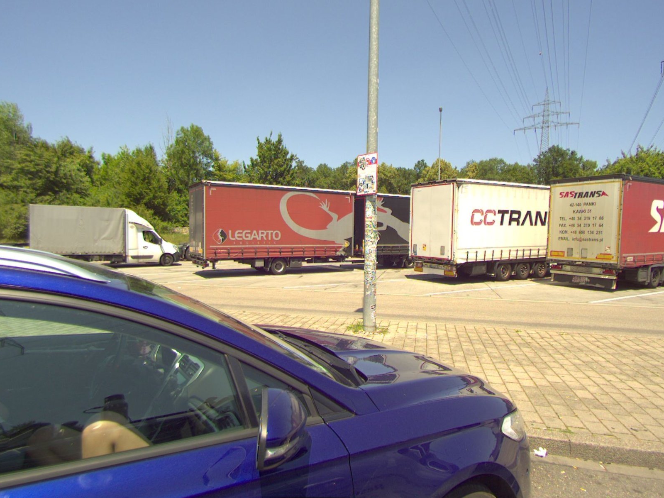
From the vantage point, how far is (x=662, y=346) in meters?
5.95

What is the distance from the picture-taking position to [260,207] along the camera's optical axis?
1844 cm

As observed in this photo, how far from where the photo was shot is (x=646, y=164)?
37.4m

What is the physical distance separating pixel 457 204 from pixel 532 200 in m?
4.80

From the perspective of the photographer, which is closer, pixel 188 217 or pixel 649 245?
pixel 649 245

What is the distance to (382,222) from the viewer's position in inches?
877

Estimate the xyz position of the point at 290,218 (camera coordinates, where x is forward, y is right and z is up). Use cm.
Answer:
(1927, -197, 138)

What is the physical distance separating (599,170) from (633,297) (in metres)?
32.5

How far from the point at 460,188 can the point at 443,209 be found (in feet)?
3.32

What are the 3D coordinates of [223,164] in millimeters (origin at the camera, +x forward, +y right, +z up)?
(42041, -11340, 8470)

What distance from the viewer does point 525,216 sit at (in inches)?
726

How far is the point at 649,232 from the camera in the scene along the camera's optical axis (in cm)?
1598

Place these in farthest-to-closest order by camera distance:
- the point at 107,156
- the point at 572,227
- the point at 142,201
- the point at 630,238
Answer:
the point at 107,156 → the point at 142,201 → the point at 572,227 → the point at 630,238

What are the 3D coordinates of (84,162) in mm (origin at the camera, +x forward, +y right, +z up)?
(43215, -26745, 8975)

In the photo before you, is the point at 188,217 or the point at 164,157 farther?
the point at 164,157

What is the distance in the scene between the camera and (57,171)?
37.8 meters

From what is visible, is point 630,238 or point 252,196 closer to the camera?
point 630,238

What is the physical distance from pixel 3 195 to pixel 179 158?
1519 centimetres

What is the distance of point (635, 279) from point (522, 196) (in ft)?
17.0

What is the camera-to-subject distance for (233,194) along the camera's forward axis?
17.7 metres

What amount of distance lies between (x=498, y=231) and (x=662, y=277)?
658cm

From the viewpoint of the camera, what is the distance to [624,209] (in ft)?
48.8

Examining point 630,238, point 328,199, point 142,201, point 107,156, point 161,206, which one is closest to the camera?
point 630,238
